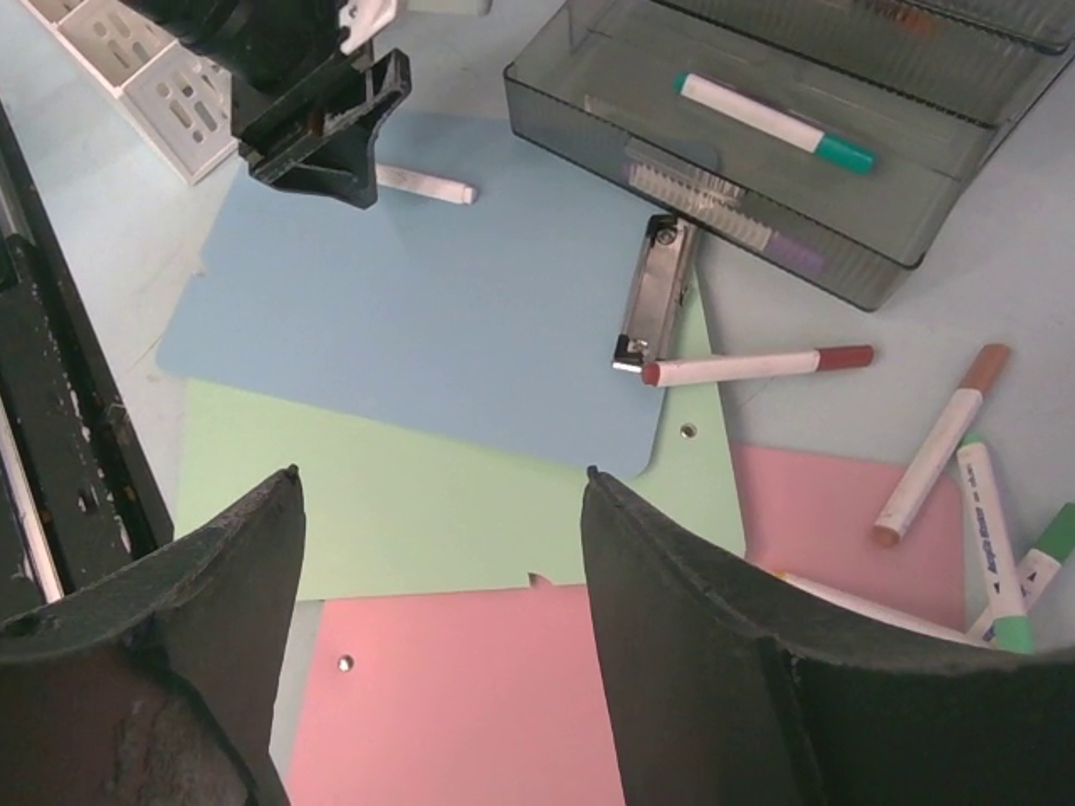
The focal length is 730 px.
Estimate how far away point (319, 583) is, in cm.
39.0
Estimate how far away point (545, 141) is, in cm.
44.3
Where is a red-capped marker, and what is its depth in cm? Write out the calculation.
Pixel: (723, 368)
Opposite edges: (642, 375), (874, 356)
Size in the image = sqrt((874 - 642)**2 + (375 - 356)**2) = 233 px
Actual size ~ 12.3 cm
Distance = focal length * actual size / size in the image = 730 * 12.3 / 233 = 38.5 cm
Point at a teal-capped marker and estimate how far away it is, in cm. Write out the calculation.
Pixel: (697, 88)
Opposite edges: (675, 79), (872, 166)
Size in the image = sqrt((872 - 675)**2 + (166 - 79)**2) = 215 px
Actual size ~ 12.3 cm
Distance = focal length * actual size / size in the image = 730 * 12.3 / 215 = 41.8 cm
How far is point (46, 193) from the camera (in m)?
0.53
